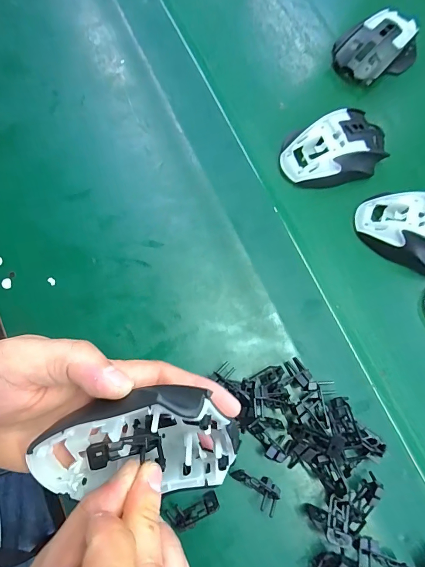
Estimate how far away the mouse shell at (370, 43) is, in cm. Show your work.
Opposite edges: (337, 73), (418, 26)
Actual span ~ 10.8 cm
Span in pixels = sqrt((418 - 337)**2 + (73 - 26)**2) = 94 px
Focal length ~ 350 px
Distance from the camera = focal length * actual span / span in pixels = 350 * 10.8 / 94 = 40.2 cm
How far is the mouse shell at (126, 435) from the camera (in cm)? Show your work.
Opposite edges: (26, 451), (238, 432)
Actual span ~ 12.0 cm
Span in pixels = sqrt((238 - 26)**2 + (451 - 432)**2) = 213 px
Distance from the camera = focal length * actual span / span in pixels = 350 * 12.0 / 213 = 19.7 cm
